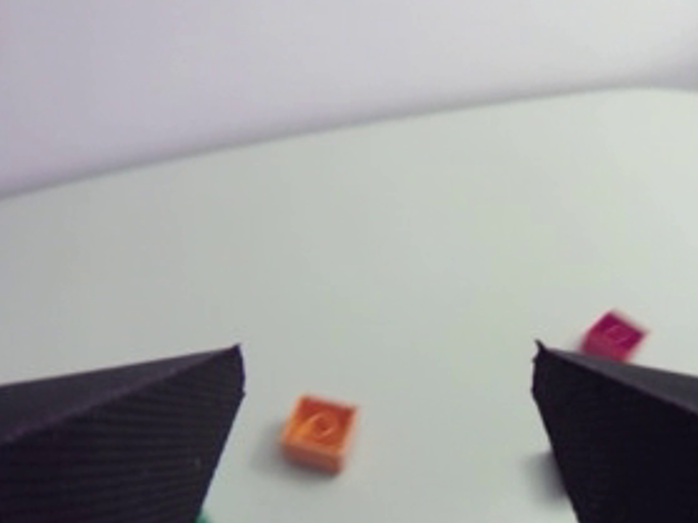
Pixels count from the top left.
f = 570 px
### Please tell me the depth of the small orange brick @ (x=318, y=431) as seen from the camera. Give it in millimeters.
278

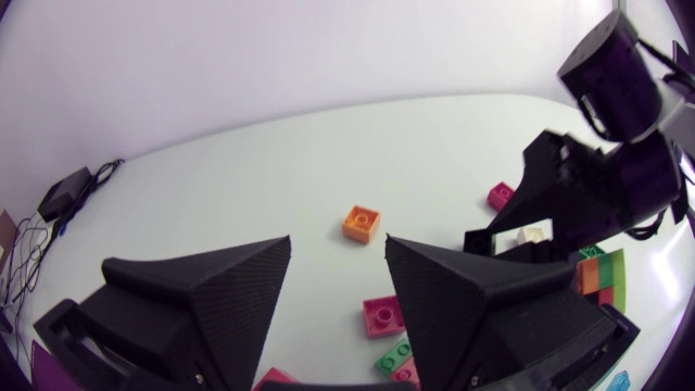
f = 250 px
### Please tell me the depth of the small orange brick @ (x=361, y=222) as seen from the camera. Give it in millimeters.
268

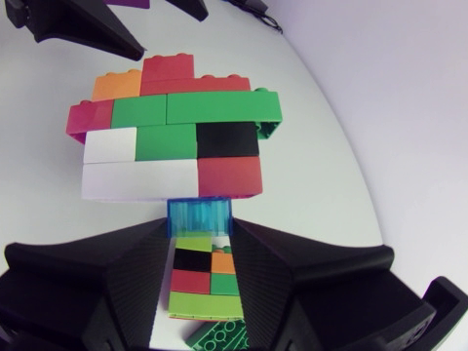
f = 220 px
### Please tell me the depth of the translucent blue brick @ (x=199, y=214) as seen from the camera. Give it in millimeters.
104

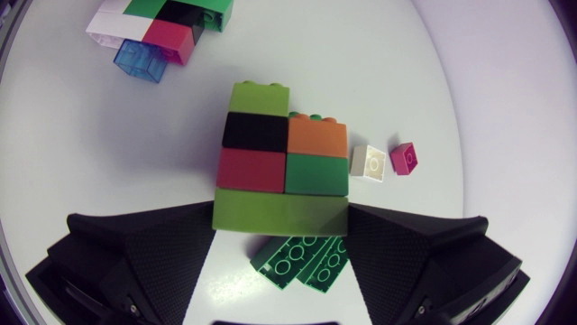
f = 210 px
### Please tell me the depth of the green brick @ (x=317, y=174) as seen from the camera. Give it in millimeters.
100

